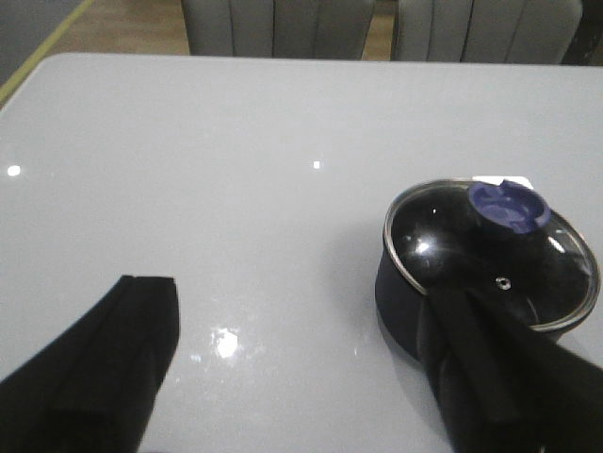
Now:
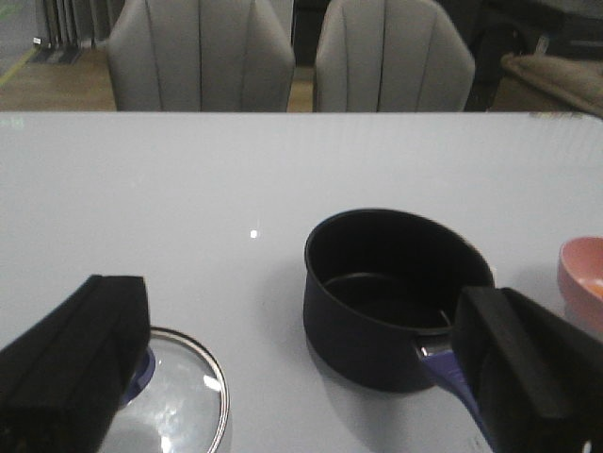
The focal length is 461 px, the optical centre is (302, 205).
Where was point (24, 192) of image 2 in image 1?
[106, 138]
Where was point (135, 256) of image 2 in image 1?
[208, 211]
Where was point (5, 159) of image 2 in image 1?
[87, 103]
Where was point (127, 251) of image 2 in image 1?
[201, 206]
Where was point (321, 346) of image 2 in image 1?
[392, 325]
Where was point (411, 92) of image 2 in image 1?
[502, 35]
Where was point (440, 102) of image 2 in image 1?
[535, 48]
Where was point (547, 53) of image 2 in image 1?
out of view
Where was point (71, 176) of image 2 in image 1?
[148, 124]
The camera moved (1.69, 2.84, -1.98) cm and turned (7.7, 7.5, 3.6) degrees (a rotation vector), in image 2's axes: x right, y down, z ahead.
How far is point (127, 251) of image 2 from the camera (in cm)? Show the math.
Same point in image 1: (201, 206)
Lens distortion: small
Without the rotation = (201, 206) rotated by (-7.7, -7.5, -3.6) degrees = (136, 278)
Parallax in y = 278 - 251 = 27 px
Pixels from centre = 278 - 205 = 73 px
Depth = (focal length * move down - pixels from centre * move ahead) / parallax = (461 * 2.84 - 73 * (-1.98)) / 27 = (1309.24 - (-144.54)) / 27 = 1453.78 / 27 = 53.8 cm
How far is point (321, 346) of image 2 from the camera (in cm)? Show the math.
Same point in image 1: (392, 325)
Lens distortion: small
Without the rotation = (392, 325) rotated by (-7.7, -7.5, -3.6) degrees = (343, 387)
Parallax in y = 387 - 346 = 41 px
Pixels from centre = 387 - 205 = 182 px
Depth = (focal length * move down - pixels from centre * move ahead) / parallax = (461 * 2.84 - 182 * (-1.98)) / 41 = (1309.24 - (-360.36)) / 41 = 1669.6 / 41 = 40.7 cm
